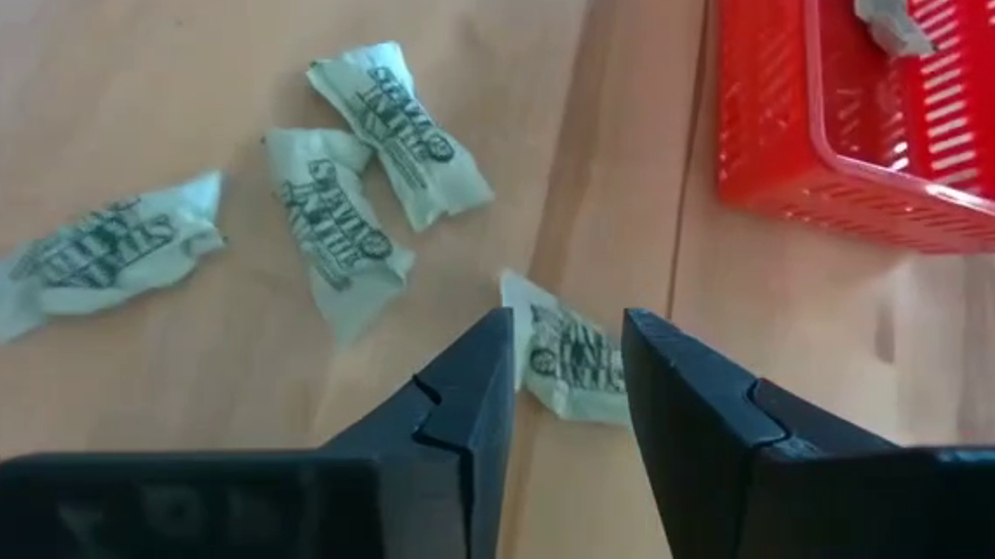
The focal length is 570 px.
Question: If you push the pale green wrapper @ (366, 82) sideways from its left side, as seen from the camera, does it move away from the gripper or toward the gripper?
Answer: toward the gripper

Question: If a left-to-right scan line sweeps across the photo, does it pass the gripper after or before the pale green wrapper?
Answer: after

